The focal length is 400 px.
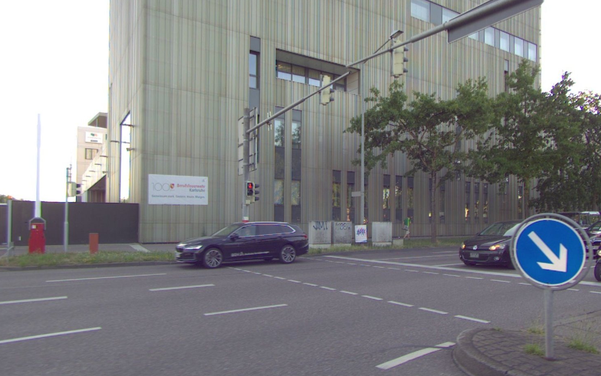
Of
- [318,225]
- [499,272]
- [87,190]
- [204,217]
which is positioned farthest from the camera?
[87,190]

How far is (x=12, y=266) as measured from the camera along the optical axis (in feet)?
41.1

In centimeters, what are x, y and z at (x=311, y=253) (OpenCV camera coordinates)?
(43, 238, 1514)

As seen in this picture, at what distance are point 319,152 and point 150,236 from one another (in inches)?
497

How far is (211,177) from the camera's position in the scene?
24.2 metres

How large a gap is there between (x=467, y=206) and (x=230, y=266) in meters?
30.1

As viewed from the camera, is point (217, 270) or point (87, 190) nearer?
point (217, 270)

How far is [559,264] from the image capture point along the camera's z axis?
144 inches

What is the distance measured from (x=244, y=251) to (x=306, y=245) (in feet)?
8.47

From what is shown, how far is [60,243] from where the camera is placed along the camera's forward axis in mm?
19869

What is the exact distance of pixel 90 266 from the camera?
42.0ft

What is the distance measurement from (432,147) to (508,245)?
21.6m

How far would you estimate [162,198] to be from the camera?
74.0ft

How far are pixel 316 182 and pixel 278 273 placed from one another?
57.8 feet

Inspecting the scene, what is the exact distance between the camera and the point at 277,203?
26.5 metres

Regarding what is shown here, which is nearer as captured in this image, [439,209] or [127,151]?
[127,151]

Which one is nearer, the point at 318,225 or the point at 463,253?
the point at 463,253

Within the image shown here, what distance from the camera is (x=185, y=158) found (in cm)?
2341

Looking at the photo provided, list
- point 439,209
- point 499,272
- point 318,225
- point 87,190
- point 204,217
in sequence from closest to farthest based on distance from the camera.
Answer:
point 499,272 < point 318,225 < point 204,217 < point 439,209 < point 87,190

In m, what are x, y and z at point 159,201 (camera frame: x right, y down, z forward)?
(-7.95, 0.70, 22.48)

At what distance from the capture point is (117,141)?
29905mm

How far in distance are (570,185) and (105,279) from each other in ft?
115

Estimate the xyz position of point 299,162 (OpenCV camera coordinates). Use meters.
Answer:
(-0.11, -1.67, 27.60)
